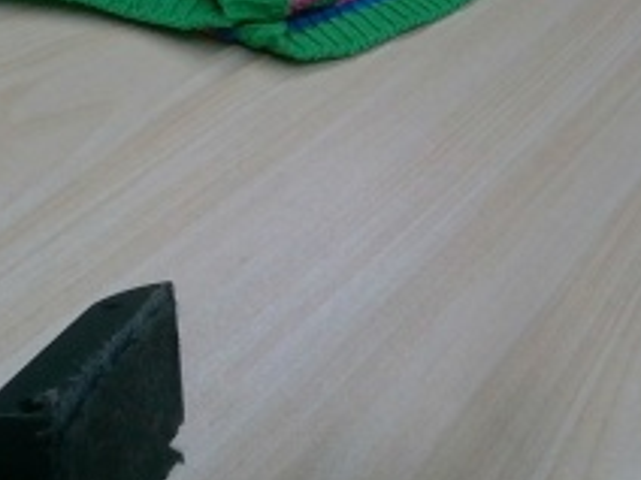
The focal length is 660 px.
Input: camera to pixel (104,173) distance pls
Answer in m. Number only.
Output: 0.18
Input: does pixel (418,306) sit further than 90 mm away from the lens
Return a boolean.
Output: true
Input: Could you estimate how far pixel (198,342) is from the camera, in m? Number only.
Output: 0.15
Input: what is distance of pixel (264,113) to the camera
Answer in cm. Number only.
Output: 20
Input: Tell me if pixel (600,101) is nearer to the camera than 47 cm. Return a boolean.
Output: true
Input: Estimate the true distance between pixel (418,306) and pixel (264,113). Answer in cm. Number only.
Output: 8
